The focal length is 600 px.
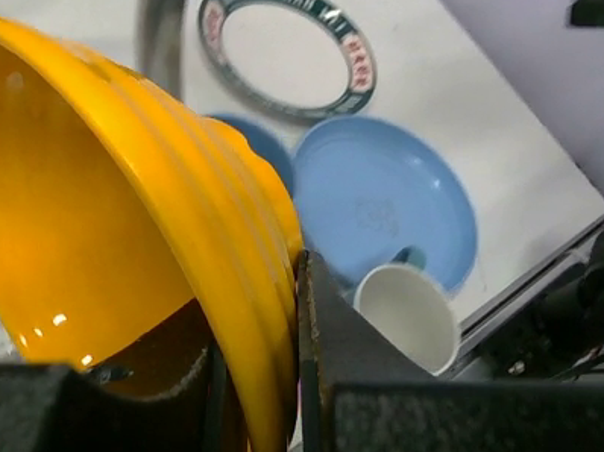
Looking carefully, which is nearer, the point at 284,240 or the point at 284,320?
the point at 284,320

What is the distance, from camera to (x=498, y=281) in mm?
603

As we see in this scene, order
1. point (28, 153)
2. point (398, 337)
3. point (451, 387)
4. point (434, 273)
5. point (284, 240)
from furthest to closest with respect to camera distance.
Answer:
1. point (434, 273)
2. point (398, 337)
3. point (28, 153)
4. point (284, 240)
5. point (451, 387)

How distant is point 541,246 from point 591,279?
16.2cm

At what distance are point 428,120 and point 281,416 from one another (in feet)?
2.027

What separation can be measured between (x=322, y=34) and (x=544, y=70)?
33.2 centimetres

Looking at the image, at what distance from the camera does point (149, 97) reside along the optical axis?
0.340 ft

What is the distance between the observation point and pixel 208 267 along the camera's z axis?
8.9cm

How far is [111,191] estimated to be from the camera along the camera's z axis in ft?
0.565

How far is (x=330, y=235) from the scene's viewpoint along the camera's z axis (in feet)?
1.754

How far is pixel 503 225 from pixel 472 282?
0.097m

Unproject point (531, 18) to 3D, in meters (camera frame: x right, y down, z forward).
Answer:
(0.310, -0.279, 0.780)

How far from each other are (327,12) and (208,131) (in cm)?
59.9

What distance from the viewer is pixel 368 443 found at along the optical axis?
34 mm

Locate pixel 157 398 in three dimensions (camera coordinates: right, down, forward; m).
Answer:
(-0.015, 0.017, 0.061)

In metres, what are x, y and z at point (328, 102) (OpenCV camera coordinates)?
(0.028, -0.129, 0.613)

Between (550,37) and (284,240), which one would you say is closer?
(284,240)

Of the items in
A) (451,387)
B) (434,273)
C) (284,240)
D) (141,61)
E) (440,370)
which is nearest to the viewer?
(451,387)

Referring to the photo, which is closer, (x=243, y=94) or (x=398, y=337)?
(x=398, y=337)

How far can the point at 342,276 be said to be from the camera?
1.687ft

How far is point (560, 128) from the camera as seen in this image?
31.63 inches

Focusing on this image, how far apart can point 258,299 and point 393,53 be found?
2.187 feet

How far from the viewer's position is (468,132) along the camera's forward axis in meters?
0.699
